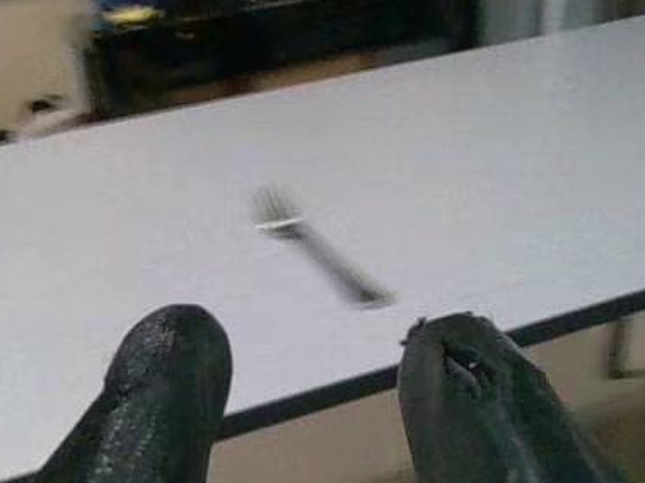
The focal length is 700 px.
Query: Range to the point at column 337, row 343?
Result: Its depth is about 0.357 metres.
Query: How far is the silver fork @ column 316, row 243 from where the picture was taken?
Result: Estimated at 0.465 metres.
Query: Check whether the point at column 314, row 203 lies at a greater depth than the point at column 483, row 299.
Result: Yes.
